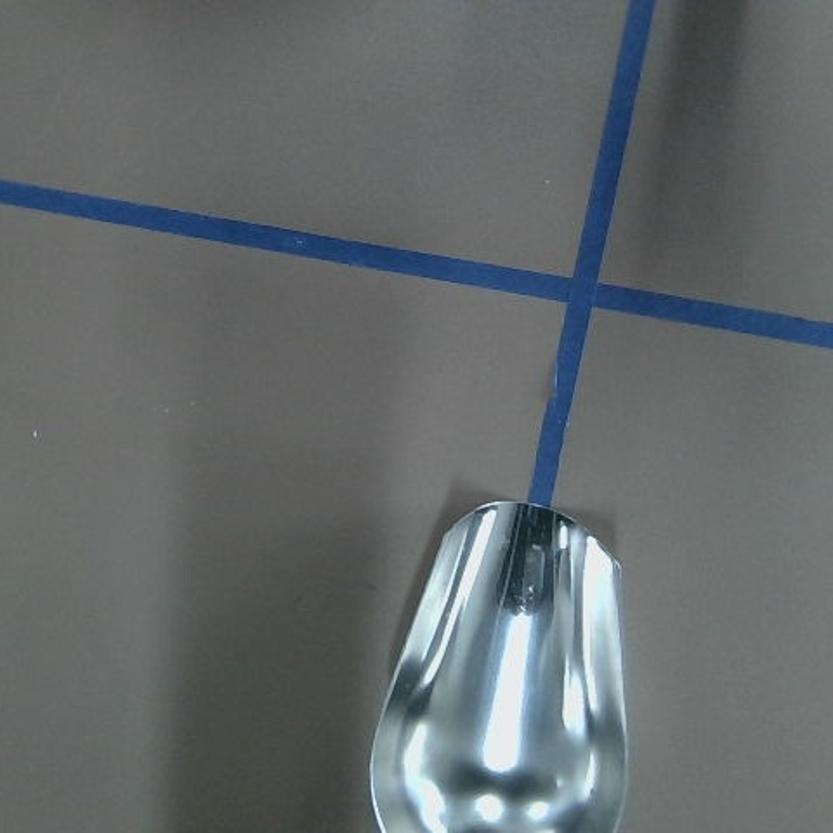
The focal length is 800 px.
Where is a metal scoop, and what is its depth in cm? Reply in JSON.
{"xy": [500, 736], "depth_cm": 31.5}
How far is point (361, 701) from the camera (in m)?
0.34
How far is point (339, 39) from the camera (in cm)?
32.8
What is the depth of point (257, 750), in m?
0.35
